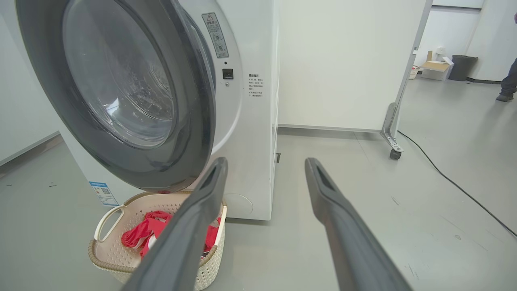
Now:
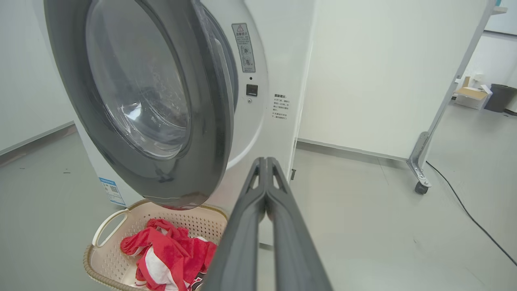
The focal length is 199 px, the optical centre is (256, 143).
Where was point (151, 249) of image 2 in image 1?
[152, 236]
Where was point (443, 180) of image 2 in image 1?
[414, 145]
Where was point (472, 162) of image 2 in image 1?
[439, 127]
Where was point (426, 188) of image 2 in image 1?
[399, 153]
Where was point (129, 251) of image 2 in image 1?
[131, 243]
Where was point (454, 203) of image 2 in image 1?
[425, 163]
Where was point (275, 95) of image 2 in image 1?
[249, 75]
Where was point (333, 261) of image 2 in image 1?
[322, 226]
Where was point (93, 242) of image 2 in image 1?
[95, 237]
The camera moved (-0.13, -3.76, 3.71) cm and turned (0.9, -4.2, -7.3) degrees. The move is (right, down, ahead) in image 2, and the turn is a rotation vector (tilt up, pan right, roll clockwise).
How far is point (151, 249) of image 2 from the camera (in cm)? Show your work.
Same point in image 1: (152, 236)
Lens distortion: small
Corrected for the turn = (152, 236) rotated by (-0.9, 4.2, 7.3) degrees = (159, 224)
Shift in y = 224 − 249 = -25 px
Pixels from centre = 224 − 143 = 81 px
Depth = (focal length × move down − pixels from centre × move ahead) ÷ shift = (199 × (-3.76) − 81 × 3.71) ÷ (-25) = (-748.24 − 300.51) ÷ (-25) = -1048.75 ÷ (-25) = 42.0 cm
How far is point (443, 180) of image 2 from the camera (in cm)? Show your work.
Same point in image 1: (414, 145)
Lens distortion: too large to triangulate
Depth ≈ 86.1 cm
